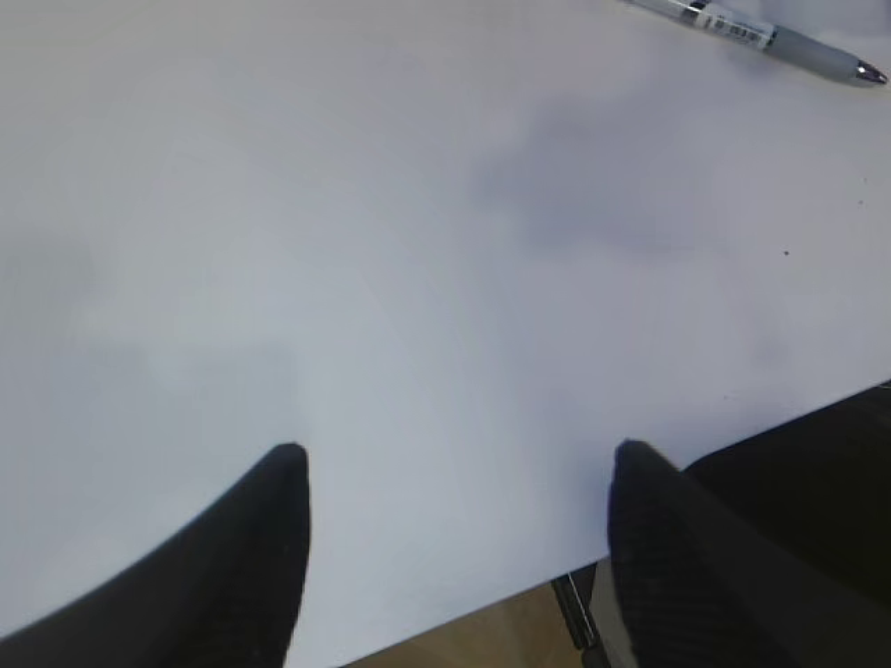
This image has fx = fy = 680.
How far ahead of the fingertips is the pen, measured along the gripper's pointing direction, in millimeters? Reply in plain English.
234 mm forward.

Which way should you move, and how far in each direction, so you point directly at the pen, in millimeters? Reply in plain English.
Move the gripper 147 mm right and 75 mm up.

